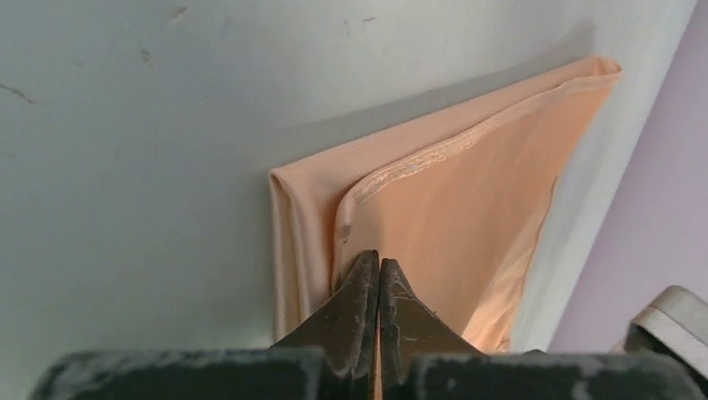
Can you tell if the point at (287, 166) is closer to the camera than the point at (679, 51)? (Y/N)
=> Y
In the actual world, the point at (182, 12) is how far from the point at (103, 282)? Roughly is fine.
=> 5 cm
What depth would a depth sensor at the camera report for the point at (103, 282)? Roughly is fine.
=> 8 cm
So how far away from us is the point at (61, 94) in this picture? Roughly is fine.
=> 7 cm
The point at (337, 140) closer than 5 cm to the lens? (Y/N)
=> N
Let me know the depth of the point at (182, 12). Roughly is fine.
=> 8 cm
Distance of the point at (82, 298) from the lens? Roughly is fine.
=> 8 cm
What distance is there between the point at (679, 51) and the point at (287, 166)? Roughly is fine.
=> 73 cm
